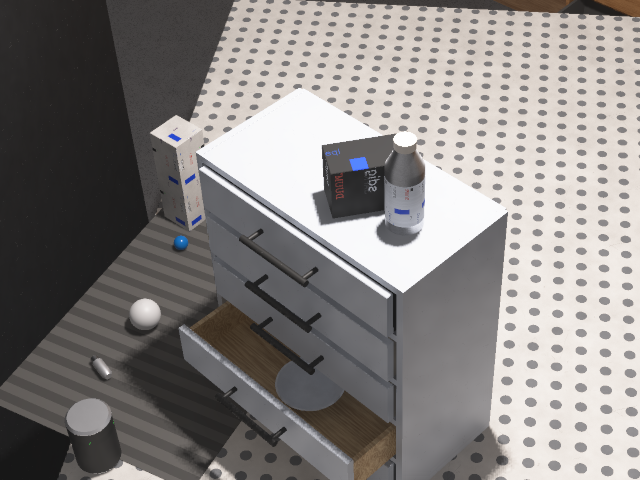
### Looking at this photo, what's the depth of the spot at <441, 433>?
Roughly 1.88 m

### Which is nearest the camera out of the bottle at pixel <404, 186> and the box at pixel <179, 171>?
The bottle

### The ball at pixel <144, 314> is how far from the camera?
Roughly 2.15 m

